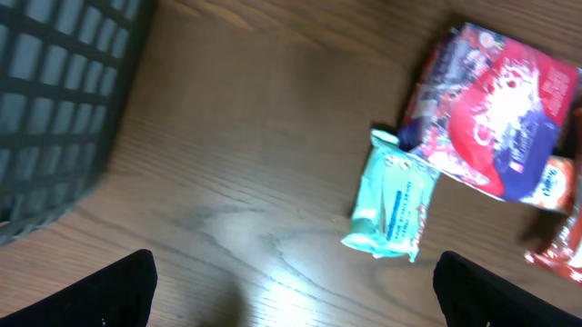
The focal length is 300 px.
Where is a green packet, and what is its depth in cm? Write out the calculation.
Pixel: (398, 178)
Edges: (359, 189), (427, 207)
Size in pixels = √((427 − 359)² + (207 − 189)²) = 70 px
Real size ≈ 6.6 cm
Distance = focal length × real size / size in pixels = 300 × 6.6 / 70 = 28.3 cm
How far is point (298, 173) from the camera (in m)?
0.32
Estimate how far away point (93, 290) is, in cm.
7.1
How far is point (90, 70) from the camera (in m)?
0.23
